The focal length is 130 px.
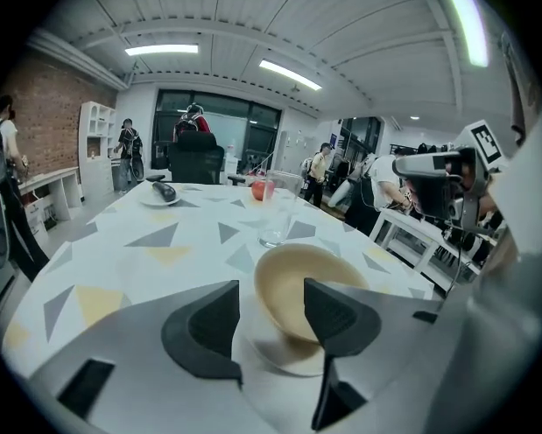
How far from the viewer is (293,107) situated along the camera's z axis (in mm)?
3290

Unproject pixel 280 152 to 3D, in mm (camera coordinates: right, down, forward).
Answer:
(274, -1844, 3559)

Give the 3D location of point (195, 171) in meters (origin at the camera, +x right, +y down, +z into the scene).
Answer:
(-0.664, -0.407, 1.044)

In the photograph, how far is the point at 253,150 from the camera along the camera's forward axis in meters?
3.78

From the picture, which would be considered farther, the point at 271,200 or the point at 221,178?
the point at 221,178

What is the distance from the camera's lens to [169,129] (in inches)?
101.79

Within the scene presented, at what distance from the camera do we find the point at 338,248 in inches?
10.80

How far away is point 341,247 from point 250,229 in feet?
0.69

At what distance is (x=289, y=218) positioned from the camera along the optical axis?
0.763ft

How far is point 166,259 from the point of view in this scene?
0.16m

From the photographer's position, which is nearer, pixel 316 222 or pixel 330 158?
pixel 316 222

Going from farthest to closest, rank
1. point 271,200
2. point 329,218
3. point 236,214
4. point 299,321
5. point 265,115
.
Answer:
point 265,115 > point 329,218 > point 236,214 > point 271,200 > point 299,321

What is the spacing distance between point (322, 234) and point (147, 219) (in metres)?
0.42

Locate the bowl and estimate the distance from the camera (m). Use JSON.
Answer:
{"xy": [294, 280], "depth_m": 0.160}

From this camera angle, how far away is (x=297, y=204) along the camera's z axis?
0.53m

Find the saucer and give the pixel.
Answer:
[281, 357]

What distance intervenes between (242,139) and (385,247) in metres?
4.17

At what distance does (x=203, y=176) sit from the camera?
1.09m

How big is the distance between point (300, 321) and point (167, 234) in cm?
25.1
